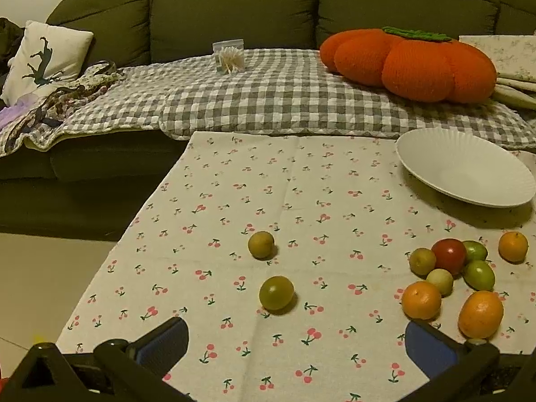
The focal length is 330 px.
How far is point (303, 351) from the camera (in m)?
0.262
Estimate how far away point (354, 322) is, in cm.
28.1
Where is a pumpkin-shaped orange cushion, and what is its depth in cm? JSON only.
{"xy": [419, 70], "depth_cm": 47.9}
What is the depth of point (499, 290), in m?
0.297
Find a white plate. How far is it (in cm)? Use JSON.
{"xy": [461, 164], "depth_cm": 46.8}
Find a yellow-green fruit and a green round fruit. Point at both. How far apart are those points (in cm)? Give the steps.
Yellow-green fruit: at (260, 243), depth ≈ 33.3 cm
Green round fruit: at (277, 290), depth ≈ 28.5 cm
Difference in the image plane ≈ 4.5 cm
Depth difference = 33.3 − 28.5 = 4.8 cm
Straight-line distance = √(difference in the image plane² + depth difference²) = √(4.5² + 4.8²) = 6.6 cm
